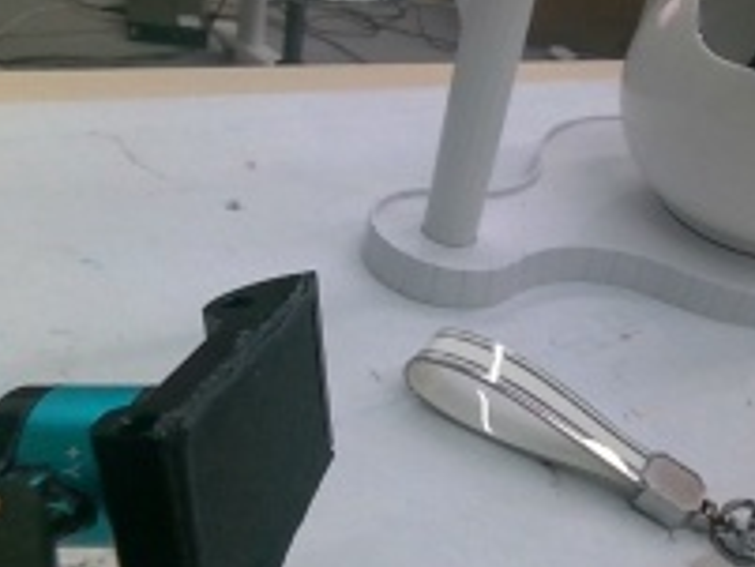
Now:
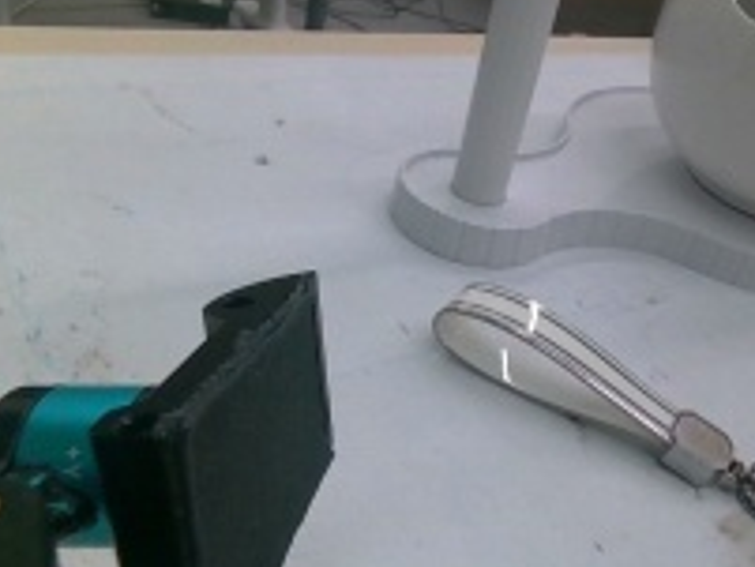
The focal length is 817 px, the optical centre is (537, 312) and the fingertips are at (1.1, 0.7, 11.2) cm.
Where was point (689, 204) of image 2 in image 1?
[661, 236]
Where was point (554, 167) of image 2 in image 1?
[525, 202]
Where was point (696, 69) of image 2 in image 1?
[665, 102]
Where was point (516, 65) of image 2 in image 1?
[482, 108]
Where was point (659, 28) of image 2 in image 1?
[630, 55]
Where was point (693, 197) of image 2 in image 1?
[665, 228]
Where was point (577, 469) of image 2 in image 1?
[550, 516]
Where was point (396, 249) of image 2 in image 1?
[368, 293]
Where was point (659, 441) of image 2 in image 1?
[631, 483]
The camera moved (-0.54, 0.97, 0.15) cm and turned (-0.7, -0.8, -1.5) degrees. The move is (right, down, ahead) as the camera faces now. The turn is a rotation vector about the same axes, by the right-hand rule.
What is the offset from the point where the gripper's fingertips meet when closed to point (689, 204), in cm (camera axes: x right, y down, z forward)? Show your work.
In image 1: (661, 236)
Lens distortion: small
Without the rotation = (661, 236) rotated by (0.7, 0.8, 1.5) degrees = (675, 229)
Shift in y = 229 - 204 = 25 px
Pixels from centre = 229 - 312 = -83 px
Depth = (focal length · move down - pixels from centre · move ahead) / shift = (817 · 0.97 - (-83) · 0.15) / 25 = (792.49 - (-12.45)) / 25 = 804.94 / 25 = 32.2 cm
Right of the camera = (x - centre x) · depth / focal length = (689 - 537) · 32.2 / 817 = 6.0 cm
Down from the camera = (y - centre y) · depth / focal length = (204 - 312) · 32.2 / 817 = -4.3 cm
Offset = (right, down, depth) - fingertips = (6.0, -4.3, 32.2) - (1.1, 0.7, 11.2) = (4.9, -5.0, 21.0) cm
Is that point where the fingertips would close? no
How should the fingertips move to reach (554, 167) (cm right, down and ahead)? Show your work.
In image 1: (525, 202)
Lens distortion: small
Without the rotation = (525, 202) rotated by (0.7, 0.8, 1.5) degrees = (539, 192)
Shift in y = 192 - 167 = 25 px
Pixels from centre = 192 - 312 = -120 px
Depth = (focal length · move down - pixels from centre · move ahead) / shift = (817 · 0.97 - (-120) · 0.15) / 25 = (792.49 - (-18)) / 25 = 810.49 / 25 = 32.4 cm
Right of the camera = (x - centre x) · depth / focal length = (554 - 537) · 32.4 / 817 = 0.7 cm
Down from the camera = (y - centre y) · depth / focal length = (167 - 312) · 32.4 / 817 = -5.8 cm
Offset = (right, down, depth) - fingertips = (0.7, -5.8, 32.4) - (1.1, 0.7, 11.2) = (-0.4, -6.5, 21.2) cm
Is that point where the fingertips would close? no
